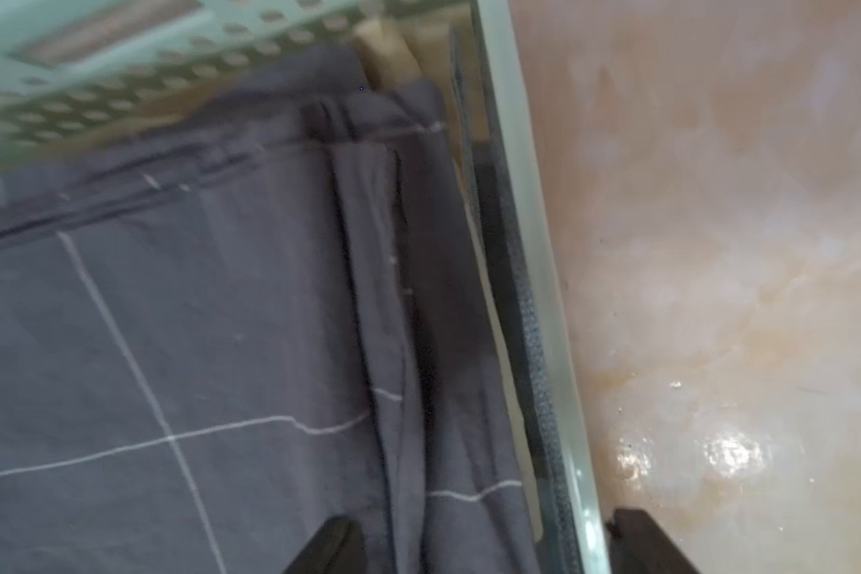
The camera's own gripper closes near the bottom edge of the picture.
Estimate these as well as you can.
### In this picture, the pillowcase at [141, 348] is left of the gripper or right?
Left.

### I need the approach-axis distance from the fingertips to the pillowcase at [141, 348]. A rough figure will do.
0.05 m.

